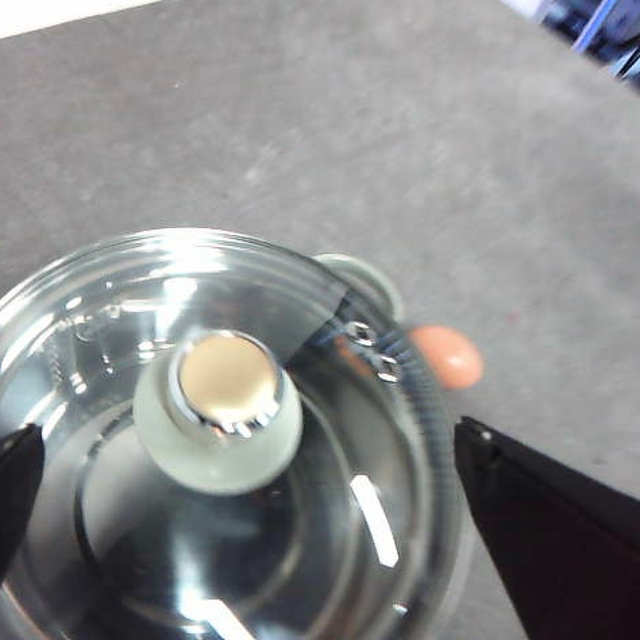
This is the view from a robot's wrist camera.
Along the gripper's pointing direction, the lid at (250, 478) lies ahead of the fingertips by 8.8 cm.
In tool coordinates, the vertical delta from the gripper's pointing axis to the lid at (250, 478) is 7.2 cm down.
